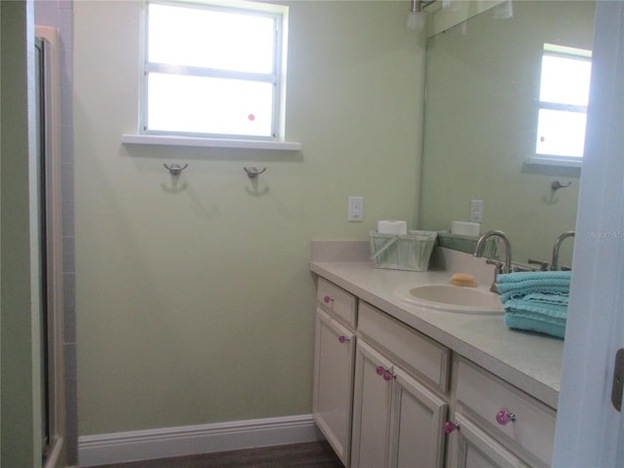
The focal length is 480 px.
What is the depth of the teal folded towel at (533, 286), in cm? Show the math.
Edges: (496, 289), (570, 280)
Actual span ≈ 18.3 cm
Span in pixels = √((570 - 496)² + (289 - 280)²) = 75 px
Distance from the camera = focal length × actual span / span in pixels = 480 × 18.3 / 75 = 117.1 cm
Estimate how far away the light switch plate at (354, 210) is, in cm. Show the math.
Edges: (355, 196), (355, 222)
Actual span ≈ 12.5 cm
Span in pixels = 222 - 196 = 26 px
Distance from the camera = focal length × actual span / span in pixels = 480 × 12.5 / 26 = 230.8 cm
